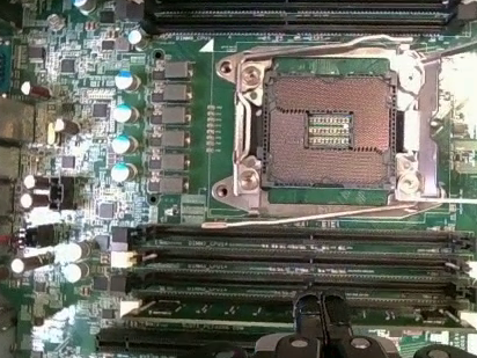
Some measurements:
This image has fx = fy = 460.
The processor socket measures 58 millimetres across.
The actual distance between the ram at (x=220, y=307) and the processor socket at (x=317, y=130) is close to 88 millimetres.
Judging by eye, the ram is 197 millimetres from the camera.
